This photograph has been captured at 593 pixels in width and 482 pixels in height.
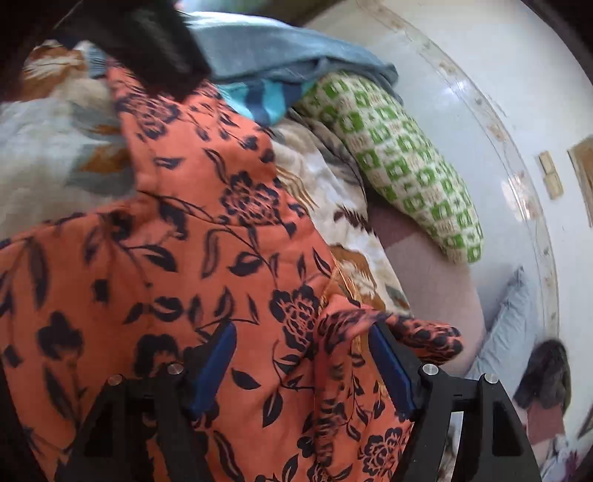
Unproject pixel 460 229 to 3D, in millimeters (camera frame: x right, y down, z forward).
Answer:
(335, -66, 389)

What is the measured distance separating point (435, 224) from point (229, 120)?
0.411m

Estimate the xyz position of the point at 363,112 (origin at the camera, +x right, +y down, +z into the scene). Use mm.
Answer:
(123, -290, 364)

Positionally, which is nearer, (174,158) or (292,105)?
(174,158)

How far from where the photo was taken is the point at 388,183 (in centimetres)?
40.0

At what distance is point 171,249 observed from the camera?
13.6 centimetres

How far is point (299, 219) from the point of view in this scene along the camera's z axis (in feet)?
0.758

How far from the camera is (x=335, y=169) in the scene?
1.375 ft

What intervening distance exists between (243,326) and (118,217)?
0.383 ft

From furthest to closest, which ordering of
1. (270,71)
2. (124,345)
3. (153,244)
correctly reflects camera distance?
(270,71) → (153,244) → (124,345)

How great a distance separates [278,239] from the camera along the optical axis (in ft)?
0.674

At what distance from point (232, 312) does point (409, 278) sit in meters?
0.452

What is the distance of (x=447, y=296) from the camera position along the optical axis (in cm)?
47.7

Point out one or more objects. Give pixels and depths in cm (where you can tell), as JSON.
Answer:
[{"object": "grey pillow", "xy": [508, 333]}, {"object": "garment", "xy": [185, 259], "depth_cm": 14.1}]

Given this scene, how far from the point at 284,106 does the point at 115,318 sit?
39.9 centimetres

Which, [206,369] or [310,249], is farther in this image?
[310,249]

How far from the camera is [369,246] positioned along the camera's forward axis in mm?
445

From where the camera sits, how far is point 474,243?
0.397 meters
